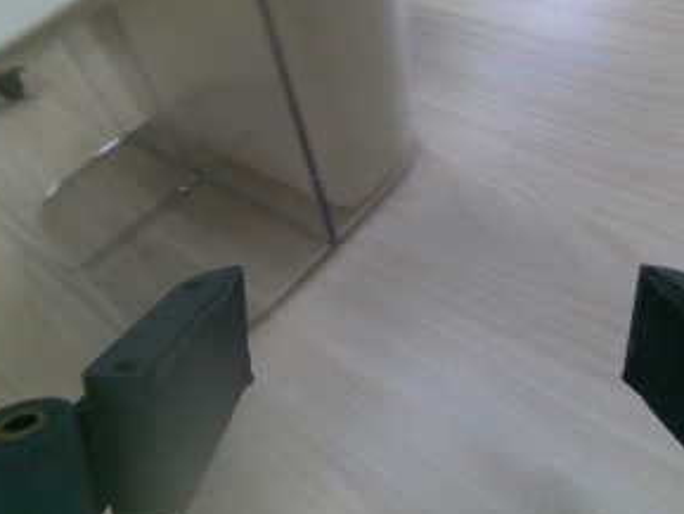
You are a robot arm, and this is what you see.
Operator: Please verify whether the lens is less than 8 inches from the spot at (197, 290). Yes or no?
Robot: yes
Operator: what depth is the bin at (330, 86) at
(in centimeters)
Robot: 17 centimeters
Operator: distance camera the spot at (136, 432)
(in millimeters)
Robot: 67 millimeters
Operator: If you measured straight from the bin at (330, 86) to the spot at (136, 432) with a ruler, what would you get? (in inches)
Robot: 5 inches
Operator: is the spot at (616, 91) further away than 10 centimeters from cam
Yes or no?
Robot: yes
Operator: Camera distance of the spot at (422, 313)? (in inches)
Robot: 7 inches
